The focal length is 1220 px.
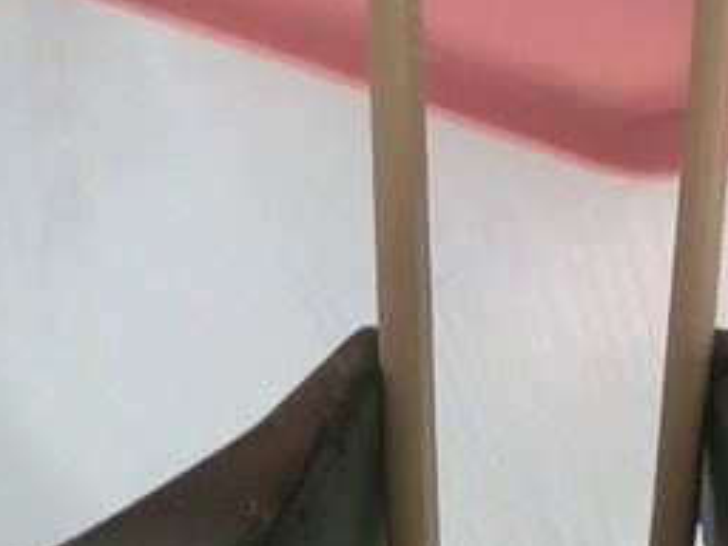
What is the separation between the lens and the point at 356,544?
0.351 feet

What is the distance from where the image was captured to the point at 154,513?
0.307 feet

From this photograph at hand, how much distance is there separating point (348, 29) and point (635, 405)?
0.11 m

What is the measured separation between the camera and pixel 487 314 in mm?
276

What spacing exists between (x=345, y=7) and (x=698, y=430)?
14.3cm

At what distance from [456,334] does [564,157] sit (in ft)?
0.19

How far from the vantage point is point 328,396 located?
119mm

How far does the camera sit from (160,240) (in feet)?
0.91

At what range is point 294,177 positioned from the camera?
0.870ft

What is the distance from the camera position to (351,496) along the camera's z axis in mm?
104

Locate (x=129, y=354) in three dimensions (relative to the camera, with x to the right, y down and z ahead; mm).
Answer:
(-52, 18, 292)

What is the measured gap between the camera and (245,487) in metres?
0.10

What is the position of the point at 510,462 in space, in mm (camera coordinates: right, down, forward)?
(36, 45, 295)

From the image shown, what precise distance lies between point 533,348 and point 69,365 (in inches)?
4.20

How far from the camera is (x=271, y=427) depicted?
11.2cm

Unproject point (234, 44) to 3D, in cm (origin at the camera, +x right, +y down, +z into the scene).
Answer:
(-2.4, -4.4, 23.8)
